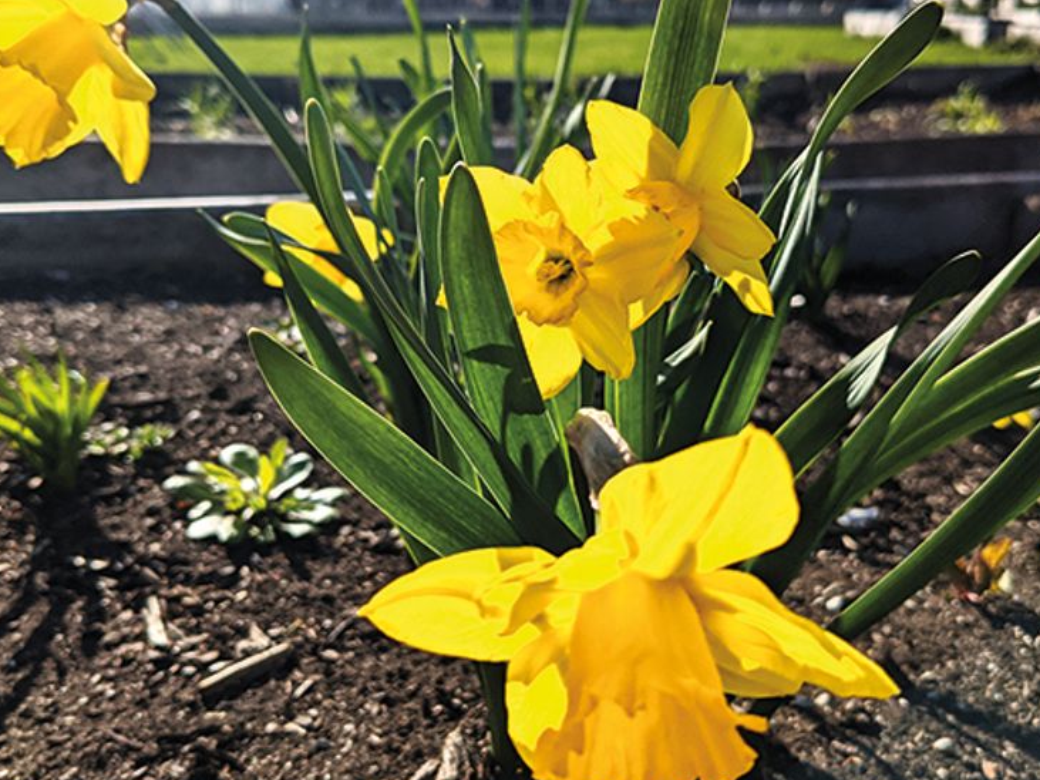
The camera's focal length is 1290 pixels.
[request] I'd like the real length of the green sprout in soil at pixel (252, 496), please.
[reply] approx. 0.090 meters
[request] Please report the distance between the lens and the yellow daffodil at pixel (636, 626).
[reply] approx. 0.238 meters
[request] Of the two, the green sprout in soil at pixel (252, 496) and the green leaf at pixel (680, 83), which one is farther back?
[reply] the green sprout in soil
